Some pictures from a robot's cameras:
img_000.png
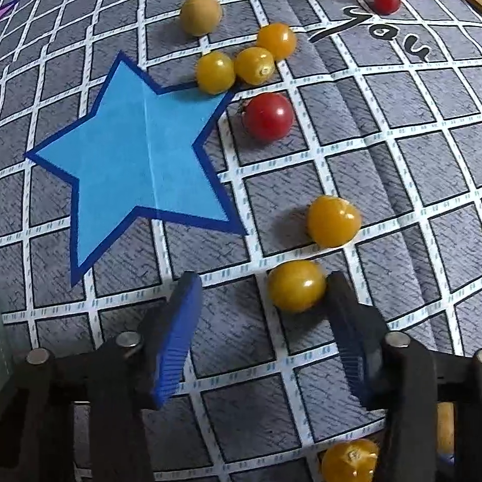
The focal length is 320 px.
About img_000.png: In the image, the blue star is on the left.
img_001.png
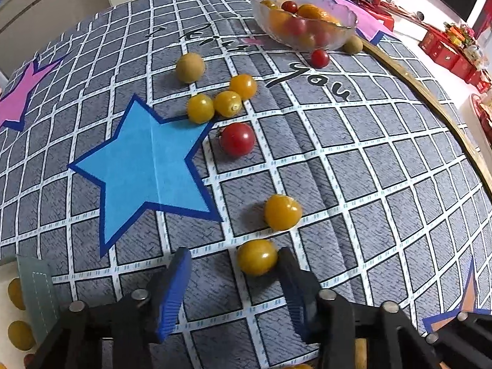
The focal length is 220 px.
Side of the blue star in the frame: left.
